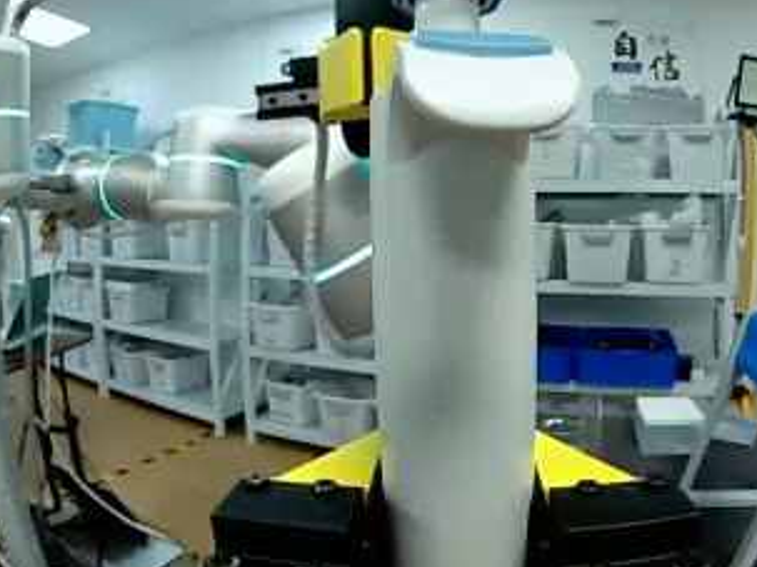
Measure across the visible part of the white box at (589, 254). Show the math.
Actual span: about 25.1 cm
Opposite edges: (565, 254), (628, 254)
Apparent span = 628 - 565 = 63 px
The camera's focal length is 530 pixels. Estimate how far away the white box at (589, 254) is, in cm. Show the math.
Distance from the camera = focal length * actual span / apparent span = 530 * 25.1 / 63 = 211.2 cm
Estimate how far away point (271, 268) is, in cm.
255.5
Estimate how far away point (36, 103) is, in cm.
404.1
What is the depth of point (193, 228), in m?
2.656
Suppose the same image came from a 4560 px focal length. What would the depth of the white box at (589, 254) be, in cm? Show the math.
Distance from the camera = focal length * actual span / apparent span = 4560 * 25.1 / 63 = 1816.8 cm
